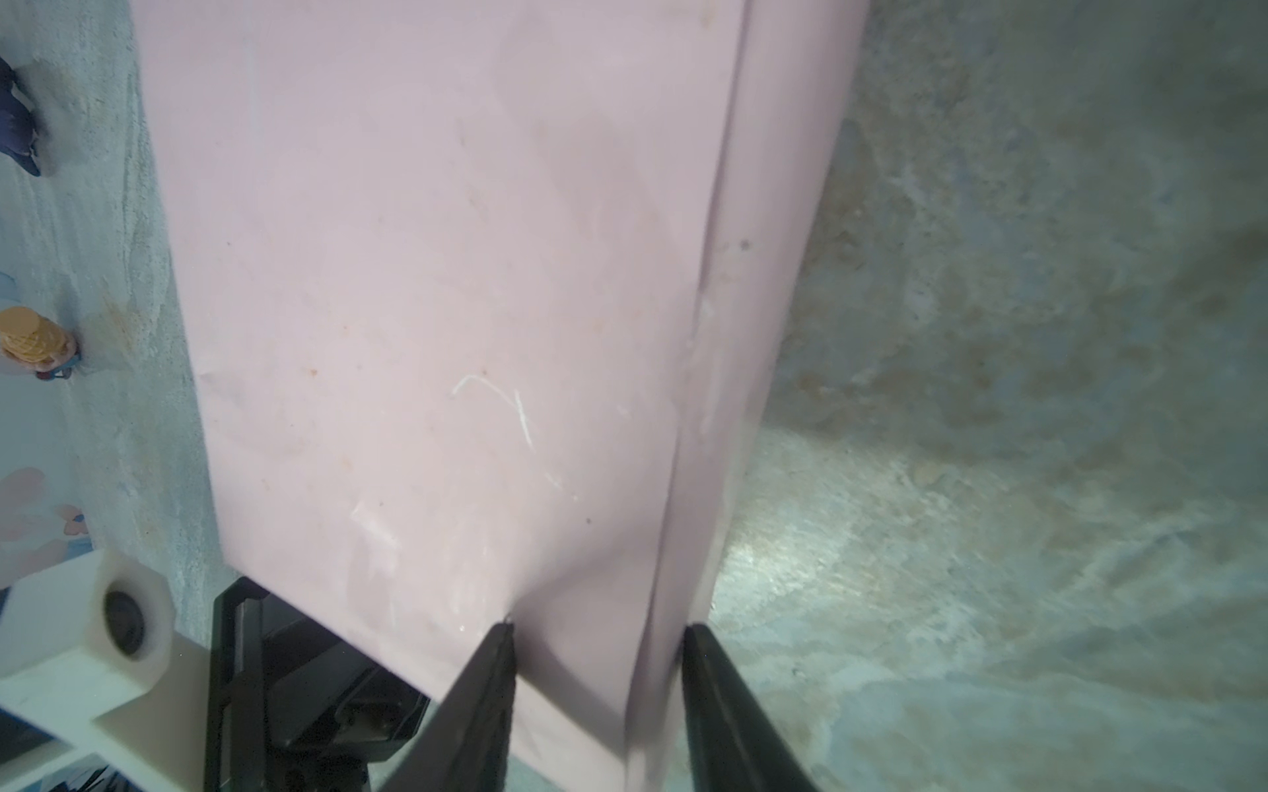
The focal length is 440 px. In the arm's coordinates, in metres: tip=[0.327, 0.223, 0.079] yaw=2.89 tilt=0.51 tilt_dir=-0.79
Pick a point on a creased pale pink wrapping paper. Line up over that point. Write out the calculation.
Creased pale pink wrapping paper: at (491, 204)
Where the gripper would land: (609, 649)
Offset right in the image ≈ -0.017 m
Offset up in the image ≈ 0.083 m
Image right, in the arm's axes = (cos(yaw), sin(yaw)) = (cos(2.89), sin(2.89)) = (-0.969, 0.249)
Image up, in the arm's axes = (-sin(yaw), cos(yaw)) = (-0.249, -0.969)
Move = offset right × image right + offset up × image up = -0.017 × (-0.969, 0.249) + 0.083 × (-0.249, -0.969) = (-0.004, -0.085) m
Goal = tip + move = (0.327, 0.223) + (-0.004, -0.085) = (0.323, 0.138) m
Length of the move = √((-0.004)² + (-0.085)²) = 0.085 m
Lined up already (within 0.02 m)? 0.085 ≥ 0.02, so no
